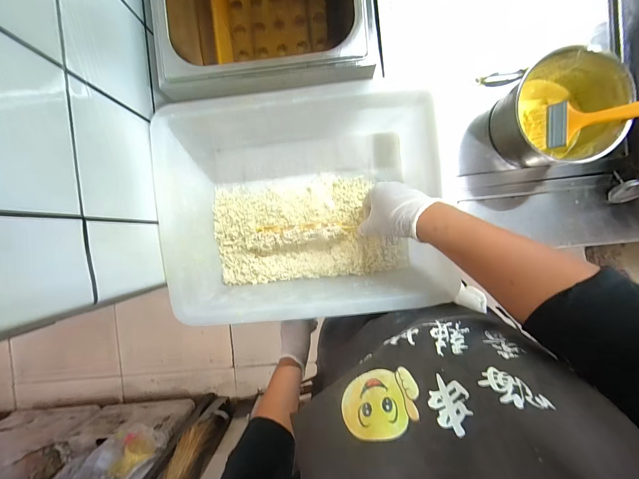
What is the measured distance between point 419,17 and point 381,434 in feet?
2.259

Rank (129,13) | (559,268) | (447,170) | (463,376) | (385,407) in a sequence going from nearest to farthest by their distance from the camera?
(385,407), (463,376), (559,268), (129,13), (447,170)

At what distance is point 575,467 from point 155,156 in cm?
52.7

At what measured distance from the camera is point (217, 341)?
1.688 m

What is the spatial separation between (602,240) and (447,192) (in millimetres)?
310

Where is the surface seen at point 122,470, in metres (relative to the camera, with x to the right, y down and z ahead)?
(-0.841, 0.987, 1.220)

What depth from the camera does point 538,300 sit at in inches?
11.18

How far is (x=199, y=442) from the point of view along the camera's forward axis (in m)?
1.286

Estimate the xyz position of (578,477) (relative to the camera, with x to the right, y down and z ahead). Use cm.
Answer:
(14.2, 13.1, 15.7)

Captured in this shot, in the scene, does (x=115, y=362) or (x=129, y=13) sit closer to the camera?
(x=129, y=13)

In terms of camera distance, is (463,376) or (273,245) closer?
(463,376)

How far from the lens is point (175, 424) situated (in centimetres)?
147.3

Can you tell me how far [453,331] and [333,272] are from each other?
0.256 m

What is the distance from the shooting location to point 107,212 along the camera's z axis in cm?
34.6

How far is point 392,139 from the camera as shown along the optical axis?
20.87 inches

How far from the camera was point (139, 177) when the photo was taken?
1.420 ft

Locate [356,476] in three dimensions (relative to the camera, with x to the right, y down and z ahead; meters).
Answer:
(0.025, 0.161, 0.194)

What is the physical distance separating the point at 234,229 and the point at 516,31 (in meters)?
0.683

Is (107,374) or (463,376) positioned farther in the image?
(107,374)

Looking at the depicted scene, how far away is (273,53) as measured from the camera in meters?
0.502

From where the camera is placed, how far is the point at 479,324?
33.5 centimetres

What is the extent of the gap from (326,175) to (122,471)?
1559 mm

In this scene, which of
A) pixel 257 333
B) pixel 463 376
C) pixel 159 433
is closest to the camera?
pixel 463 376
